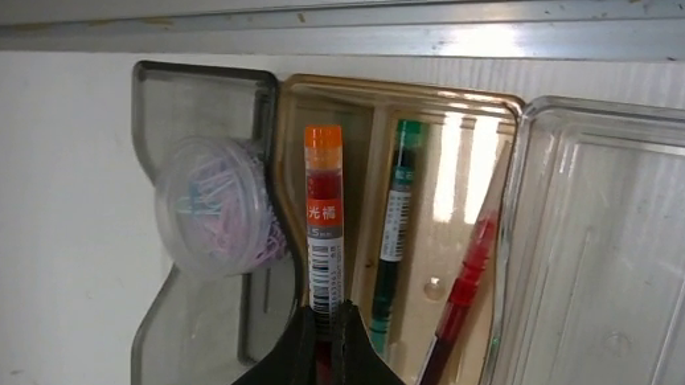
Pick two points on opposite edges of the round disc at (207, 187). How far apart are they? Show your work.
Actual span ≈ 5.8 cm
Opposite edges: (192, 137), (233, 275)
Span in pixels = √((233 - 192)² + (275 - 137)²) = 144 px
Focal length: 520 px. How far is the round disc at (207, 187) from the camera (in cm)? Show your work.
Depth = focal length · actual span / span in pixels = 520 · 5.8 / 144 = 20.9 cm
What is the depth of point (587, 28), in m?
0.195
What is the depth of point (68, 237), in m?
0.365
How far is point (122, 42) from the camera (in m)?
0.330
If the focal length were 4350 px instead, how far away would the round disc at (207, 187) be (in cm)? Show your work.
Depth = focal length · actual span / span in pixels = 4350 · 5.8 / 144 = 175.2 cm
